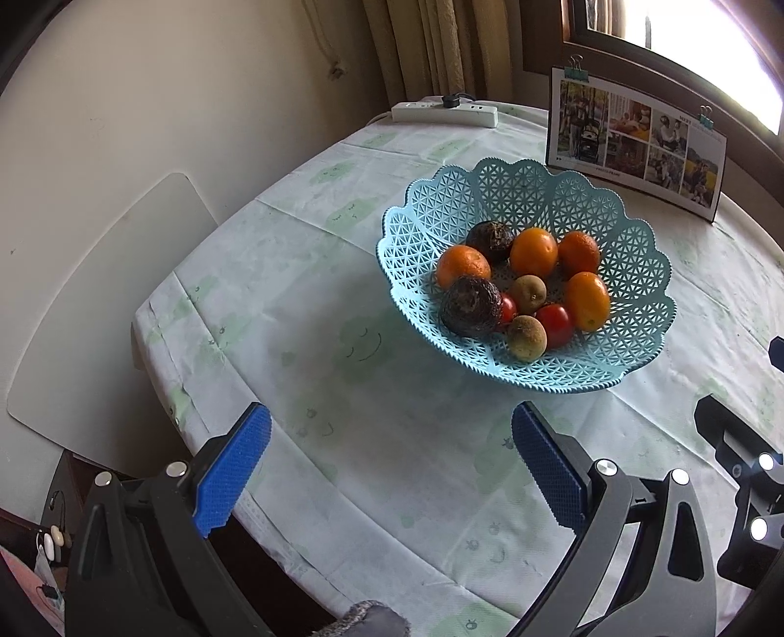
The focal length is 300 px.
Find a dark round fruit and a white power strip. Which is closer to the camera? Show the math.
Dark round fruit: pixel (469, 310), depth ≈ 17.5 cm
White power strip: pixel (406, 111), depth ≈ 44.4 cm
Depths: 17.5 < 44.4
Closer: dark round fruit
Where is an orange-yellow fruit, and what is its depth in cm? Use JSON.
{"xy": [534, 248], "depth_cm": 19.7}
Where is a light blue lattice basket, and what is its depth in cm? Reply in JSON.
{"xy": [521, 193], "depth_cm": 24.4}
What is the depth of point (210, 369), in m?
0.229
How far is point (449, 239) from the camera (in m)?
0.245
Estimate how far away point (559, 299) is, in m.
0.207
